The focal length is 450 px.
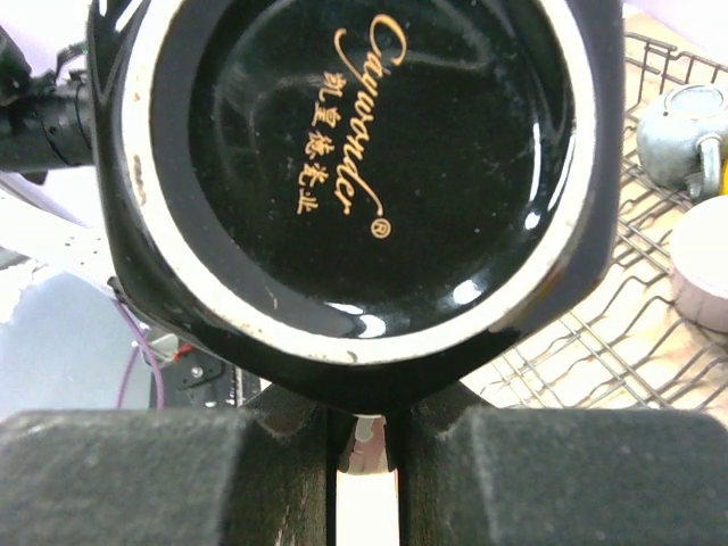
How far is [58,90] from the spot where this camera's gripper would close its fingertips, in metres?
0.296

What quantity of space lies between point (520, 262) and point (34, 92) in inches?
13.99

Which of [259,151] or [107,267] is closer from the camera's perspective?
[259,151]

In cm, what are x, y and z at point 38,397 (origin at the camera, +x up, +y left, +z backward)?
(-18.4, 51.9, -68.6)

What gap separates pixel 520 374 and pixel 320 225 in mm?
420

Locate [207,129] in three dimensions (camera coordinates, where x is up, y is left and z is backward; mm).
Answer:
(24, 27, -72)

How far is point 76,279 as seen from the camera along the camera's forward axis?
2.697 ft

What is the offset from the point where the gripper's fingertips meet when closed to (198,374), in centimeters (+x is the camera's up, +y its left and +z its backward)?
(-11.1, 22.8, -43.9)

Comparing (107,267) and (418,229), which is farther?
(107,267)

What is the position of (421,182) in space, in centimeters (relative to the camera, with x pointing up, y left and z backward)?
(1.7, -0.9, -7.7)

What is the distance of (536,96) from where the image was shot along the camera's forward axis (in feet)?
0.239

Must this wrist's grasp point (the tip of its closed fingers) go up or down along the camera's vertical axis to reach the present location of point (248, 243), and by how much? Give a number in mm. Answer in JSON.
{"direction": "up", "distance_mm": 22}

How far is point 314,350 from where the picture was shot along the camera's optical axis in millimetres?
69

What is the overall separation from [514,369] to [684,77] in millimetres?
462

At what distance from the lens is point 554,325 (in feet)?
1.534

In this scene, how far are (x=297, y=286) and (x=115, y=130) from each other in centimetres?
3.6

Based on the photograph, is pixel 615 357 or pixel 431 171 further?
pixel 615 357

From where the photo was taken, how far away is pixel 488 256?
0.075 meters

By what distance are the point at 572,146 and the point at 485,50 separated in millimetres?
21

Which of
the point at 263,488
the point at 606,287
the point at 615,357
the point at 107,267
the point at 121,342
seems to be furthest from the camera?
the point at 121,342

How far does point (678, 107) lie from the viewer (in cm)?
44.6

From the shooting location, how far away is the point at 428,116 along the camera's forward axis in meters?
0.076

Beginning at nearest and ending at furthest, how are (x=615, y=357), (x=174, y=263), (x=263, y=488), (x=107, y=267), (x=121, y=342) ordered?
(x=263, y=488)
(x=174, y=263)
(x=615, y=357)
(x=107, y=267)
(x=121, y=342)

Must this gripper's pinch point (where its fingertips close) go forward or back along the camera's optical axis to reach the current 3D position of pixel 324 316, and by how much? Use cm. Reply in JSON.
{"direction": "back", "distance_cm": 7.7}

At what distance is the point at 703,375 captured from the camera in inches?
15.58

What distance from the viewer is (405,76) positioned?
0.075 meters
